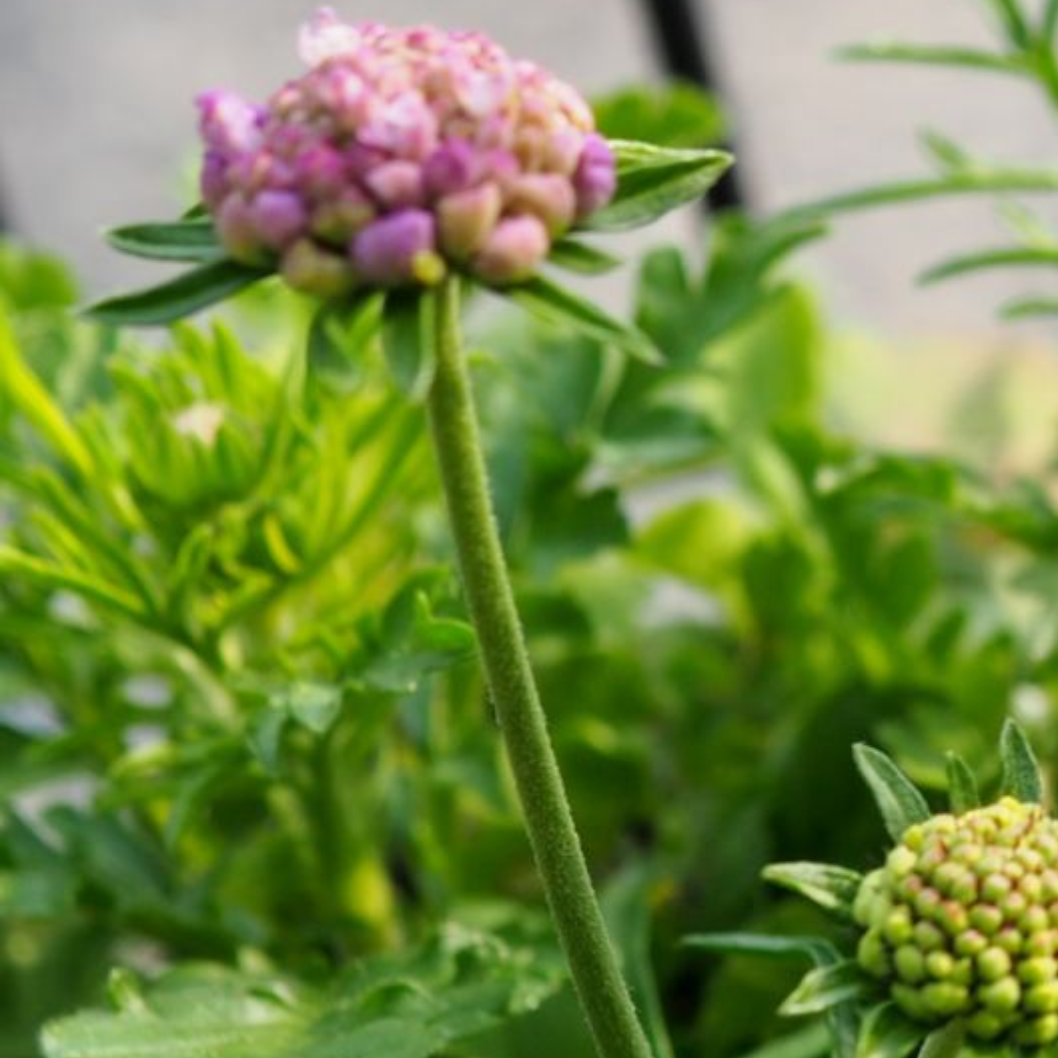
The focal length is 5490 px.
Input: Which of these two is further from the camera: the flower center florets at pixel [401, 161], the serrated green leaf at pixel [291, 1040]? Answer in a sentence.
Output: Of the flower center florets at pixel [401, 161] and the serrated green leaf at pixel [291, 1040], the more distant from the viewpoint is the serrated green leaf.
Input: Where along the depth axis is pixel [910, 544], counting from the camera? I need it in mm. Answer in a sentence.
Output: Pixel [910, 544] lies at roughly 430 mm from the camera.
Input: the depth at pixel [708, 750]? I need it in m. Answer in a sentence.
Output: Pixel [708, 750] sits 0.438 m from the camera.
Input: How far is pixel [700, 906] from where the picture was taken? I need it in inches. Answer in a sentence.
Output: From where the picture was taken, pixel [700, 906] is about 16.3 in away.
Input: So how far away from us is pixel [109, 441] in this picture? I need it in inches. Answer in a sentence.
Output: Looking through the camera, pixel [109, 441] is about 15.2 in away.
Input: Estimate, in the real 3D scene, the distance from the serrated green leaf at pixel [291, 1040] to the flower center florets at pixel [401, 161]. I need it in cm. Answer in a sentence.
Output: The 3D distance between the serrated green leaf at pixel [291, 1040] and the flower center florets at pixel [401, 161] comes to 8.2 cm.
